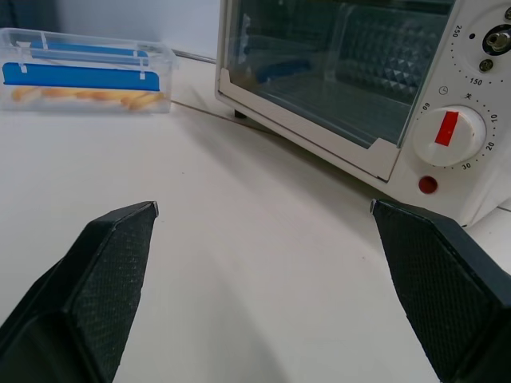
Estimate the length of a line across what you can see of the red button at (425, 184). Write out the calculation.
Actual size ≈ 1.2 cm
Edge pixels: (419, 181), (436, 189)
Size in pixels = √((436 − 419)² + (189 − 181)²) = 19 px
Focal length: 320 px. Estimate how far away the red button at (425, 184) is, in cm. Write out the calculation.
Distance from the camera = focal length × actual size ÷ size in pixels = 320 × 1.2 ÷ 19 = 20.2 cm
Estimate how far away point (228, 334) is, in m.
0.147
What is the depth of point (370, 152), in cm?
25.9
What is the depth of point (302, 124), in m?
0.318
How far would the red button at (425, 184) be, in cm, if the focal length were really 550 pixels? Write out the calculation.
Distance from the camera = focal length × actual size ÷ size in pixels = 550 × 1.2 ÷ 19 = 34.7 cm
